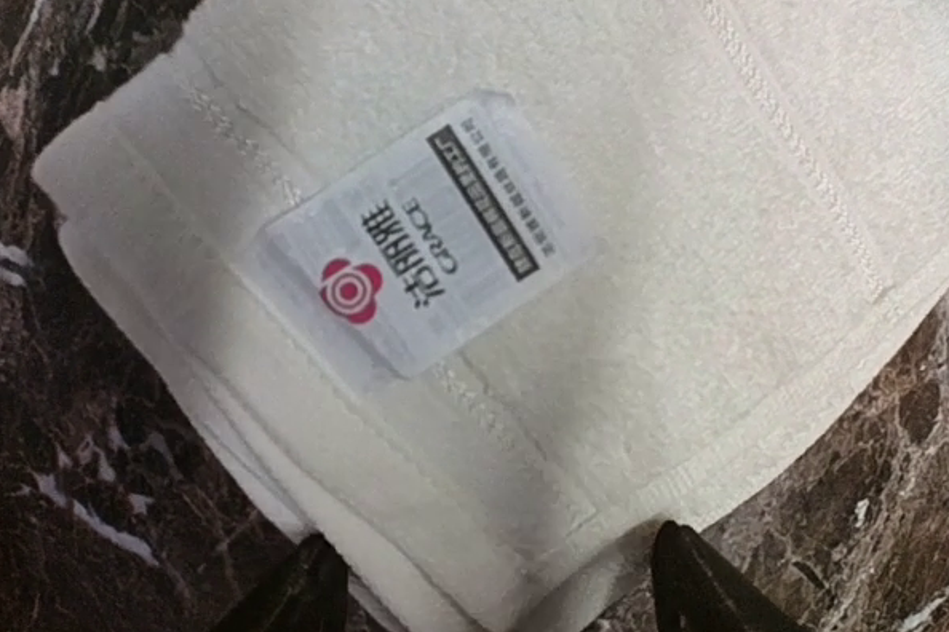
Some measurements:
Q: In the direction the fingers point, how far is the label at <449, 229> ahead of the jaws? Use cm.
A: 2.5 cm ahead.
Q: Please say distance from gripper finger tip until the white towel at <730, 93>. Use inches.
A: My estimate: 3.9 in.
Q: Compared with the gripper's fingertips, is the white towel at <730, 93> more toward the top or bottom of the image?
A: The white towel at <730, 93> is closer to the top edge than the gripper's fingertips.
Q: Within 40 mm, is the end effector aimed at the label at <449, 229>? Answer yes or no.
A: No.
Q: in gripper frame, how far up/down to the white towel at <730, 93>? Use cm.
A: You'd move 7.9 cm up.
